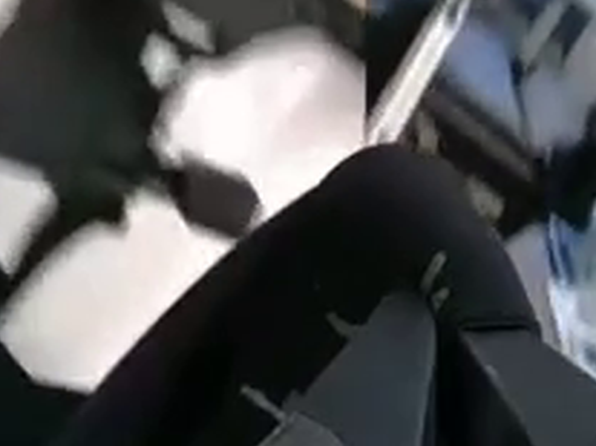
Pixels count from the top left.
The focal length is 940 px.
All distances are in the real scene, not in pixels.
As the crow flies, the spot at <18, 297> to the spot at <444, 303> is 33.4 cm.
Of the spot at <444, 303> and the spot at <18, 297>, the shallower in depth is the spot at <444, 303>.
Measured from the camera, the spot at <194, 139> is 59.5 cm away.
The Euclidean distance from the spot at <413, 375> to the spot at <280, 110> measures 61.9 cm.
